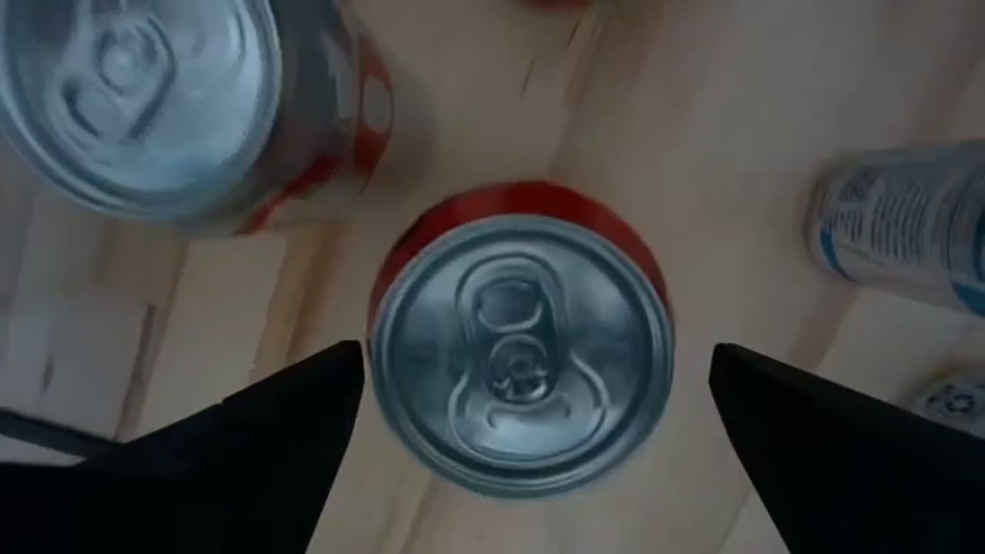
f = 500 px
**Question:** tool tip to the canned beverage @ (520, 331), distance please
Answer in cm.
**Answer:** 1.7 centimetres.

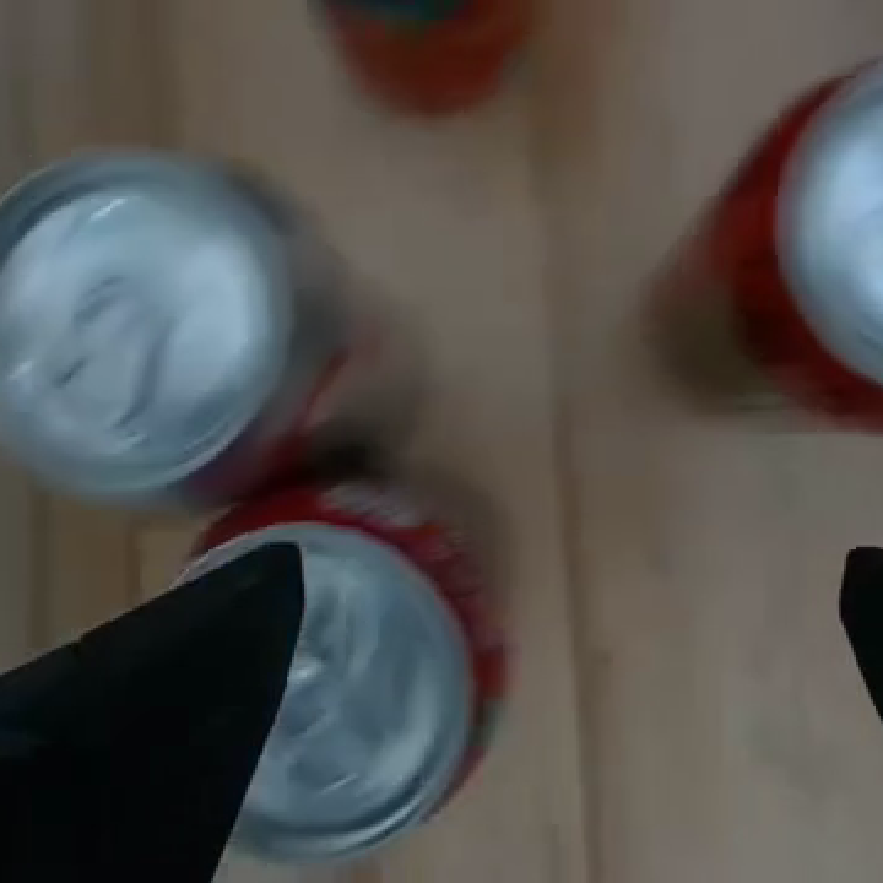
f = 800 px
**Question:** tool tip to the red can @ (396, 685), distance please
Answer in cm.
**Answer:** 3.7 centimetres.

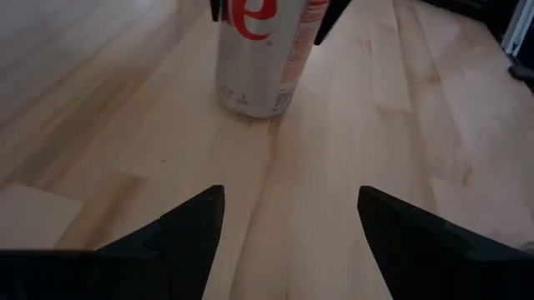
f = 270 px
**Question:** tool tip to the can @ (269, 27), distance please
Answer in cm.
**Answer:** 10.7 centimetres.

